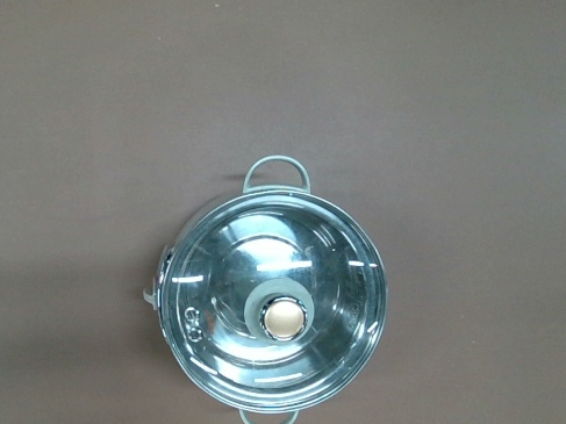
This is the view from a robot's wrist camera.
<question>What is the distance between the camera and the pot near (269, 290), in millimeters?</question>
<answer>435 millimeters.</answer>
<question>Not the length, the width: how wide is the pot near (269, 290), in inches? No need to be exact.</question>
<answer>10 inches.</answer>
